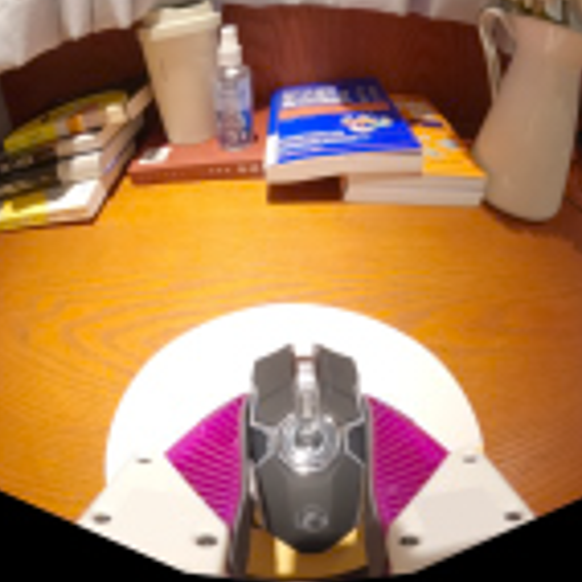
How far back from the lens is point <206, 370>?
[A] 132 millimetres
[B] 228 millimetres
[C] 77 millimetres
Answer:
[B] 228 millimetres
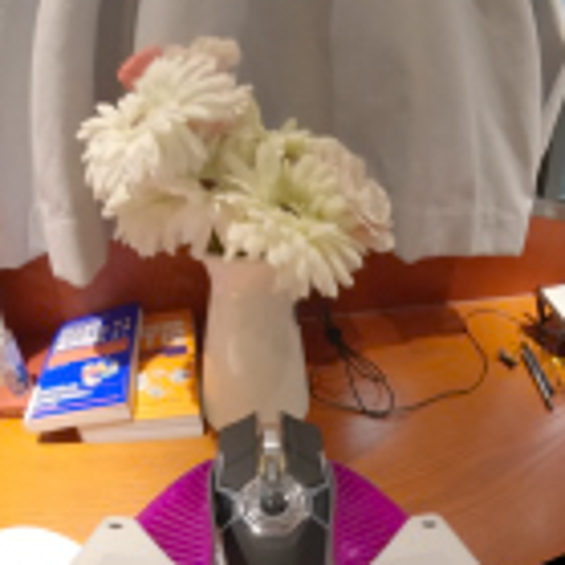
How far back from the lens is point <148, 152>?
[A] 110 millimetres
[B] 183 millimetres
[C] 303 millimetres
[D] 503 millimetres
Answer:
[B] 183 millimetres
